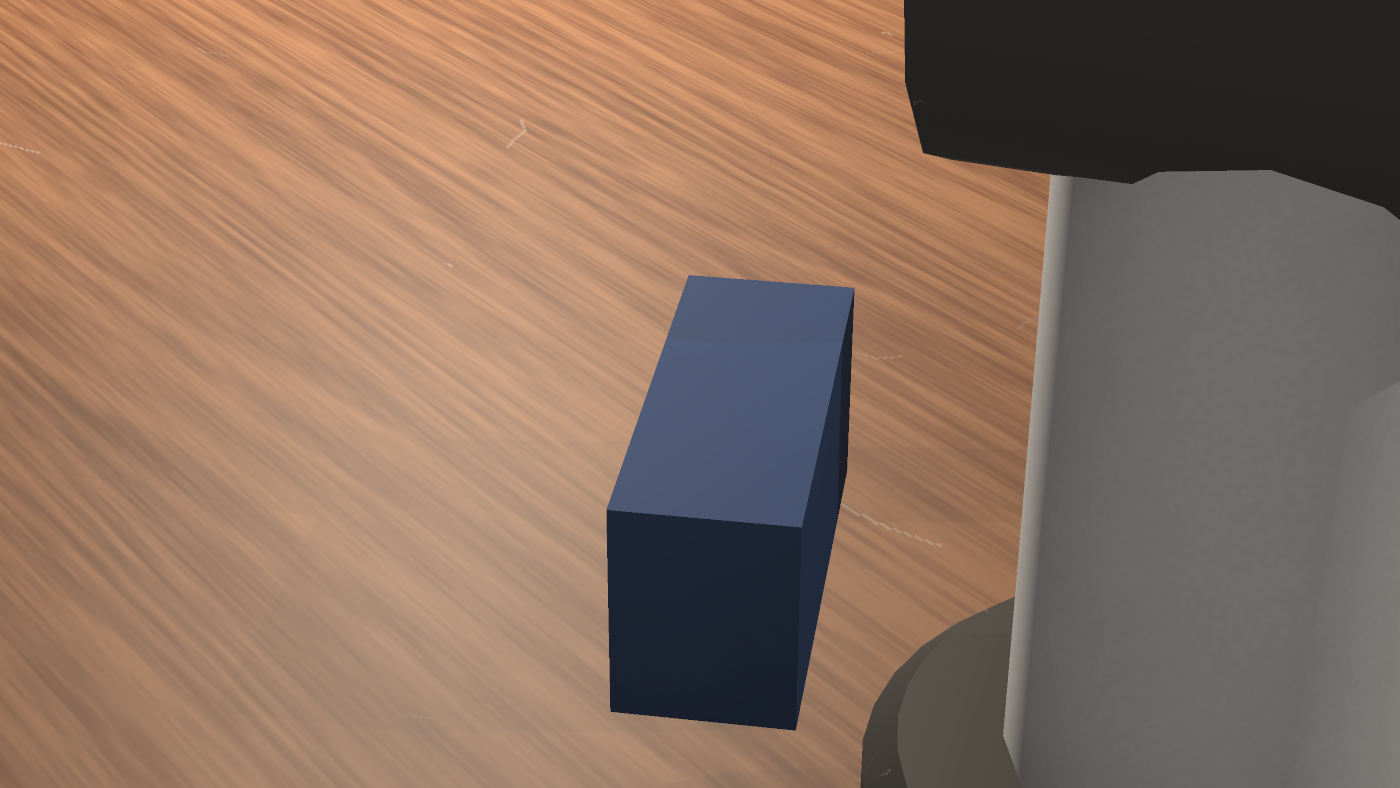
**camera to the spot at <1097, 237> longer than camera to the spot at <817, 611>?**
no

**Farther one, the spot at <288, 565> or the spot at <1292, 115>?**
the spot at <288, 565>

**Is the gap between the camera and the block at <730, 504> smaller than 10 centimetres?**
no

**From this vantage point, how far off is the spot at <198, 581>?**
around 36.8 centimetres

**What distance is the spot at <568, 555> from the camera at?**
around 37.5 centimetres

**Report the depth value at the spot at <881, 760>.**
around 28.0 centimetres

